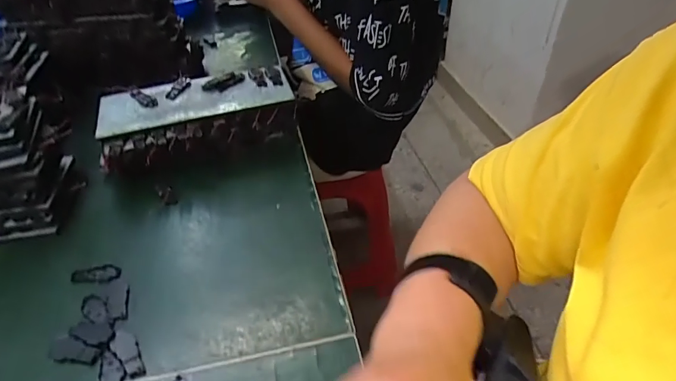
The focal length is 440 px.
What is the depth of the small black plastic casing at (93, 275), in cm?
36.7
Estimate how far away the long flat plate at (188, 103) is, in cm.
46.6
